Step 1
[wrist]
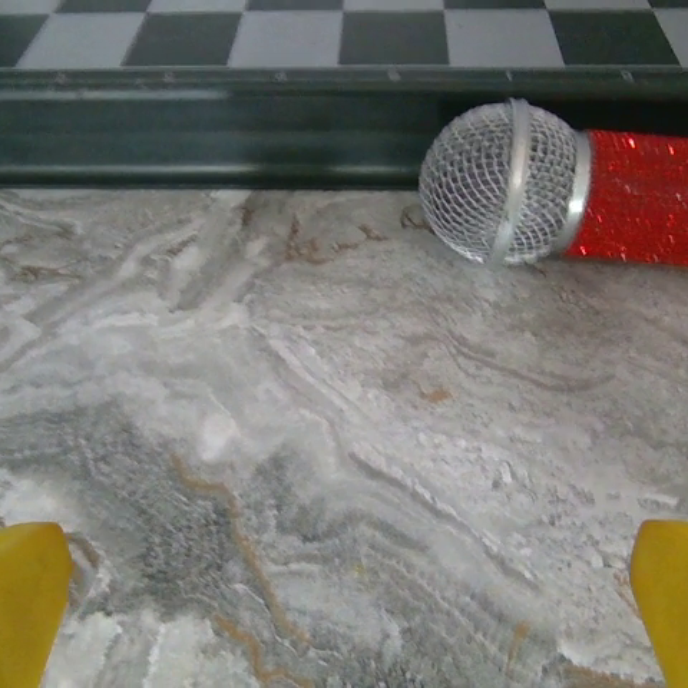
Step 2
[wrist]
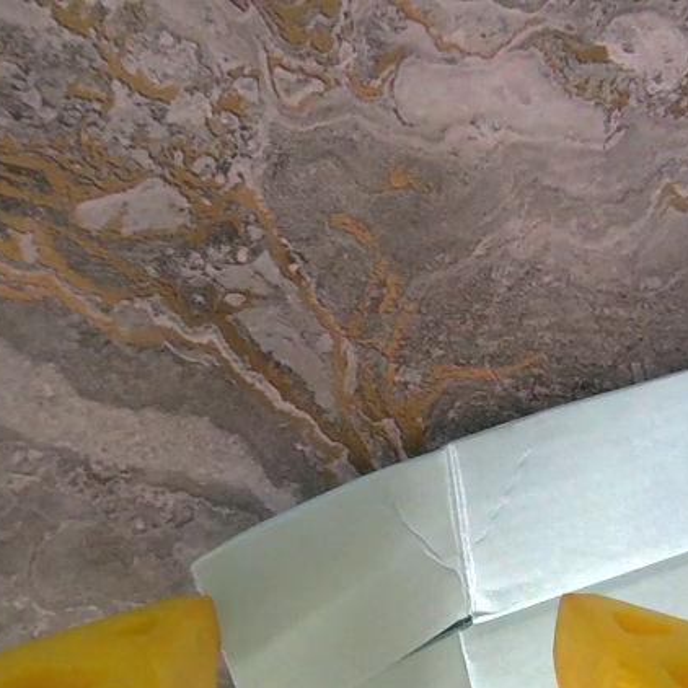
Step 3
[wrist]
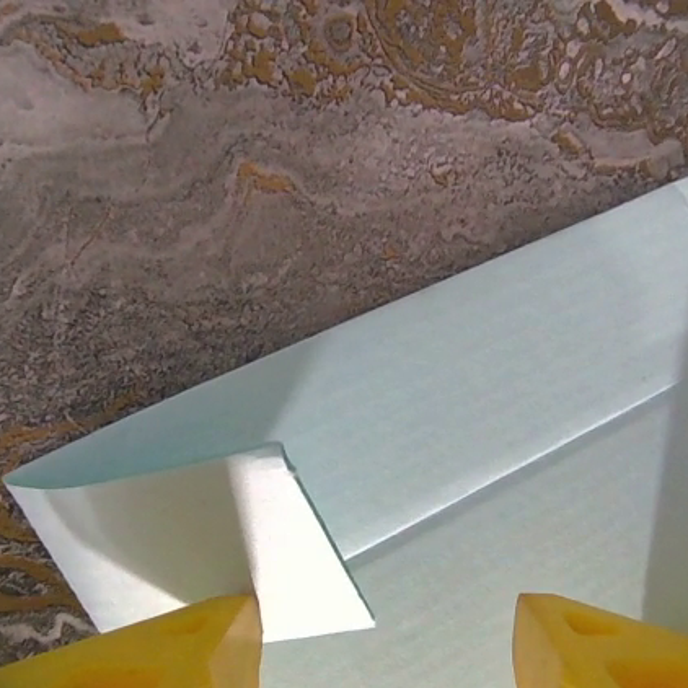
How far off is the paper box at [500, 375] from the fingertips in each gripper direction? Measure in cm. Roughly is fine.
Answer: right: 2 centimetres, then up: 2 centimetres, then forward: 4 centimetres
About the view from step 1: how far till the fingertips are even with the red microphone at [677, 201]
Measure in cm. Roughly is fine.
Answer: 10 centimetres
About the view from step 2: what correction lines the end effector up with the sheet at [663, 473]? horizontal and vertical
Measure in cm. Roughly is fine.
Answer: right: 5 centimetres, then up: 1 centimetre
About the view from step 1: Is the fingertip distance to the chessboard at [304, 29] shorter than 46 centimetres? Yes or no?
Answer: yes
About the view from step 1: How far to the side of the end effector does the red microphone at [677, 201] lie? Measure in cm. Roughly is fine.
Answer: right: 10 centimetres
